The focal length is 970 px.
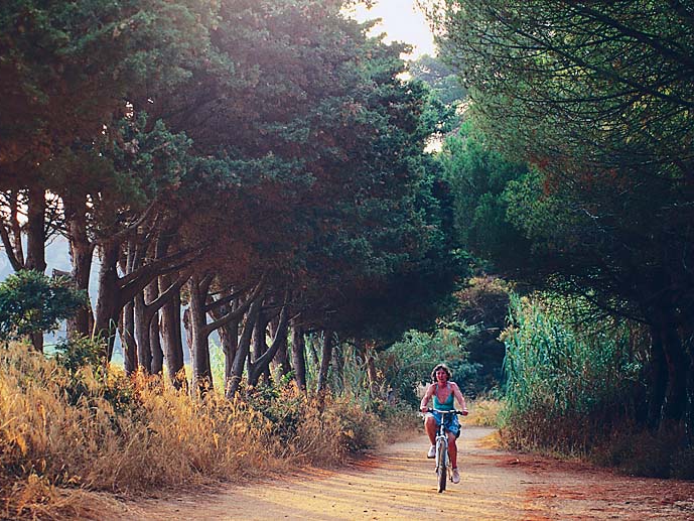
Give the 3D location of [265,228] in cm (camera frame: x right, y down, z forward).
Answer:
(-142, -56, 1687)

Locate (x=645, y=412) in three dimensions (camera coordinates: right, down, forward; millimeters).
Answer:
(6840, 3493, 22607)

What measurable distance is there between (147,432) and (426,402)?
440cm

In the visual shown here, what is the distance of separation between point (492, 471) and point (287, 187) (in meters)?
7.08

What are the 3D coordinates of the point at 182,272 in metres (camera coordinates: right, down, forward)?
(-3.38, 0.25, 19.95)

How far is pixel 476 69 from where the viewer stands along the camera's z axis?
16.0 metres

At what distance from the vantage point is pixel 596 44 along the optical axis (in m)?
12.6

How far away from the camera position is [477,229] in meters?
22.4

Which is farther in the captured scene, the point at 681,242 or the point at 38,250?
the point at 681,242

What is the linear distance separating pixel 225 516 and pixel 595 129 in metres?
8.99

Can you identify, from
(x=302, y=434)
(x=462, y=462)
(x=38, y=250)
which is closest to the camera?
(x=38, y=250)

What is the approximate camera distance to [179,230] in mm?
18241

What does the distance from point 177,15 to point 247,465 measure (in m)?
6.70

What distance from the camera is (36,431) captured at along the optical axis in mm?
9358

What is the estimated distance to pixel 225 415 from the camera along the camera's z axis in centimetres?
1504

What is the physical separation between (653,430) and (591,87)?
8.77 metres

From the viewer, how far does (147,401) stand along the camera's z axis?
12625 millimetres

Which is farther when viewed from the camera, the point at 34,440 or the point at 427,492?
the point at 427,492

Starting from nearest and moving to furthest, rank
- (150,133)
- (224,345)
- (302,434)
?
(150,133) → (302,434) → (224,345)

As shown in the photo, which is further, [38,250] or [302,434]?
[302,434]

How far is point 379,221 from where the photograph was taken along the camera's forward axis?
20115 millimetres

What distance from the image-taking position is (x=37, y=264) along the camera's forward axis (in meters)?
15.6

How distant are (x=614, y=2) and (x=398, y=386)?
31716 millimetres
